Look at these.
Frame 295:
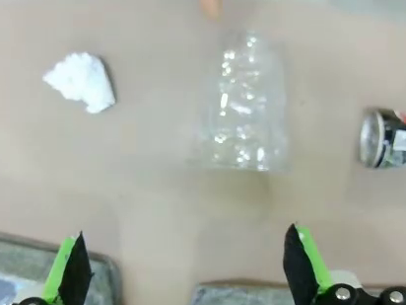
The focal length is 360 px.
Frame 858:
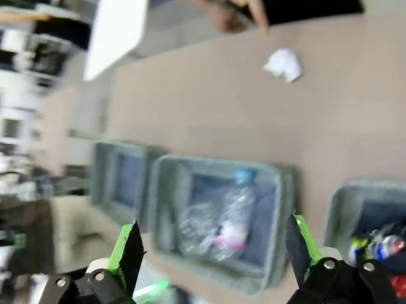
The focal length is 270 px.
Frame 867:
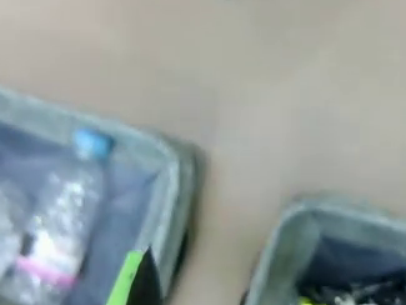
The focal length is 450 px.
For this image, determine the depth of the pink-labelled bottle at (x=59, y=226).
39.3 cm
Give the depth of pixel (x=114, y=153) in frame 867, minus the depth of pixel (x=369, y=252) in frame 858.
11.5 cm
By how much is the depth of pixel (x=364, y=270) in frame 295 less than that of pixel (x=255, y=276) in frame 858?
11.5 cm
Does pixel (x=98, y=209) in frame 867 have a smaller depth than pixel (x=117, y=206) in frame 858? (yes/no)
Yes
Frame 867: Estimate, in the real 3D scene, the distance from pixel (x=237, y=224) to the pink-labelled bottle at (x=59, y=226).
16.0 cm
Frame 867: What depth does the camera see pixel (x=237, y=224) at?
40.8 cm
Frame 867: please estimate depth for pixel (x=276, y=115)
40.8 cm
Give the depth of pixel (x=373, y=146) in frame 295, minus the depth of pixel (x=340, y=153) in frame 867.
-10.3 cm
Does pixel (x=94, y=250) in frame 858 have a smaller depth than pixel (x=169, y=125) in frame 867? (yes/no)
No
